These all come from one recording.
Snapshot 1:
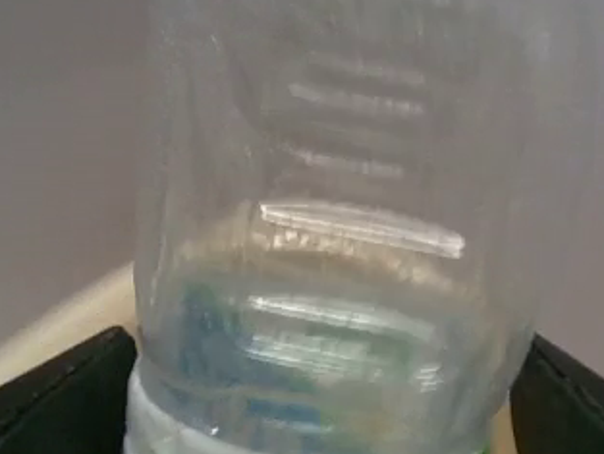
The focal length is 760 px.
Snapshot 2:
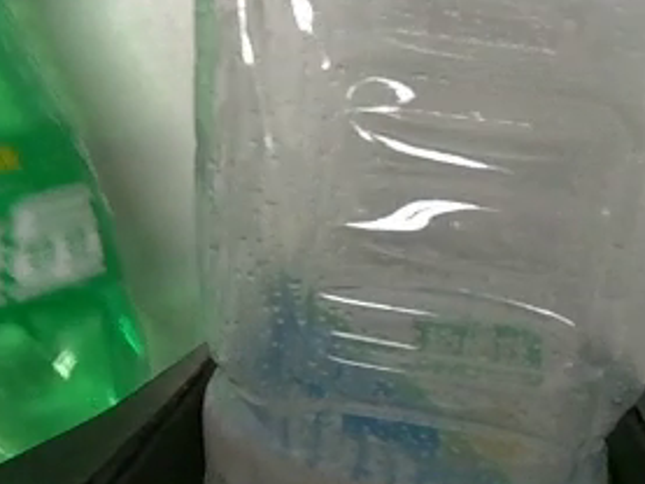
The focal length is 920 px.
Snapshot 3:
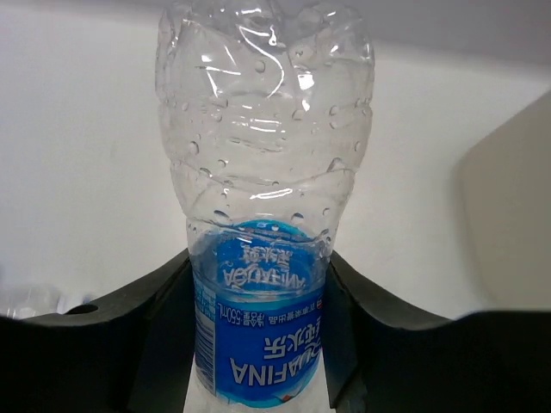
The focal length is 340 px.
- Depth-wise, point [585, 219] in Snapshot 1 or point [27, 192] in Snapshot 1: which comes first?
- That's point [27, 192] in Snapshot 1.
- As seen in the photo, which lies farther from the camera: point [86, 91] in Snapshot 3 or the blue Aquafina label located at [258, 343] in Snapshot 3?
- point [86, 91] in Snapshot 3
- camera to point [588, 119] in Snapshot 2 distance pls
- 19.0 centimeters.
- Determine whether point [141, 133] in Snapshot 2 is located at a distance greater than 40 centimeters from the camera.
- no
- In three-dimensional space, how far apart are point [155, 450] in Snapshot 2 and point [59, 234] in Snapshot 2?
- Best guess: 6.5 centimeters.
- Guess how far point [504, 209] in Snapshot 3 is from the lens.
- Roughly 27.5 centimeters.
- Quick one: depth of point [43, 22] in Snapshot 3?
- About 38.1 centimeters from the camera.
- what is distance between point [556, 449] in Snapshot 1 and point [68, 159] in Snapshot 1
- My estimate is 26.5 centimeters.
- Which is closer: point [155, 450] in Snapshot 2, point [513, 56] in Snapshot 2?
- That's point [155, 450] in Snapshot 2.
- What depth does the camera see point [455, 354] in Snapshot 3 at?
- Its depth is about 3.1 centimeters.
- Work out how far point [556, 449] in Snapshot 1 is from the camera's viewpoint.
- That's 10.9 centimeters.
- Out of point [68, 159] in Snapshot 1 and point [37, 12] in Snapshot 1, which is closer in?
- The closer one is point [37, 12] in Snapshot 1.
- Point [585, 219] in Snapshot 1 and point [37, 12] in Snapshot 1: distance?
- ~27.2 centimeters
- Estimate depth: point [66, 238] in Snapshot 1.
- That's 36.2 centimeters.
